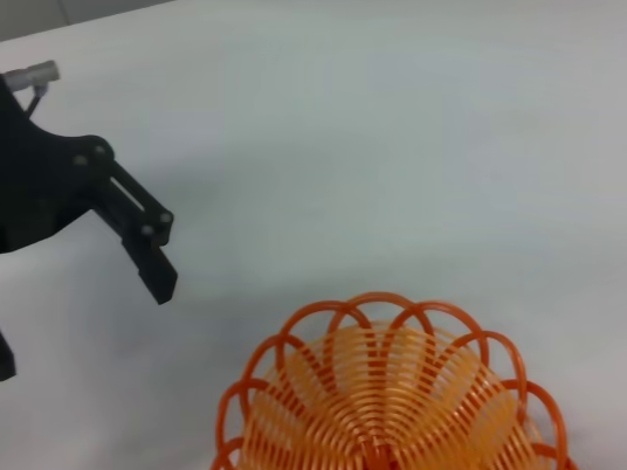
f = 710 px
**Question:** Determine the distance from pixel (441, 439) to the basket seen at (393, 405). In cm, please. Write "unknown" for anything that's not in the picture.
**Answer:** 2.5

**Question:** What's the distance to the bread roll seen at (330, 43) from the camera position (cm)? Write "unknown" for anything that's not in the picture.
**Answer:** unknown

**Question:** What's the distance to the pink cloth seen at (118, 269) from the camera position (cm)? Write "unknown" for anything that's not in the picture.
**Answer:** unknown

**Question:** what depth is pixel (446, 163) at
In cm, please.
**Answer:** 43.8

